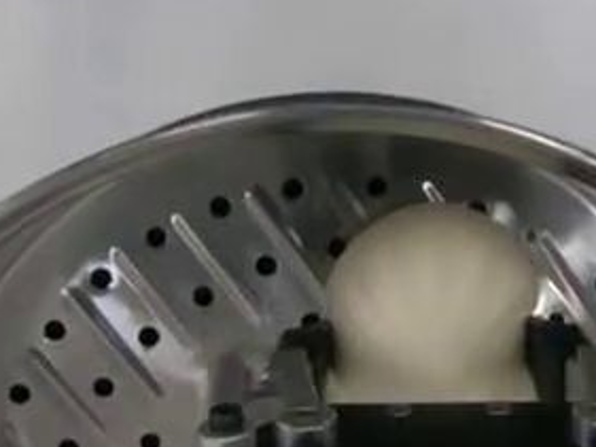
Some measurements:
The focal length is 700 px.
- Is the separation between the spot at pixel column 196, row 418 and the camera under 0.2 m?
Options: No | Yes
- No
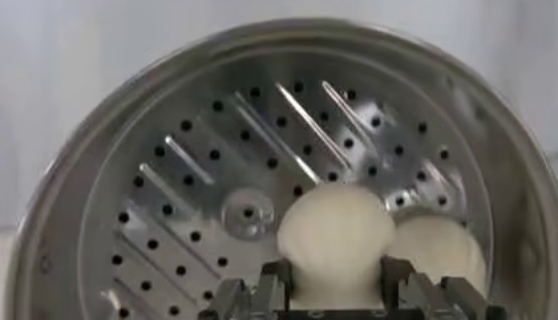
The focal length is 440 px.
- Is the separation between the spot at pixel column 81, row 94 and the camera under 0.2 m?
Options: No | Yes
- No
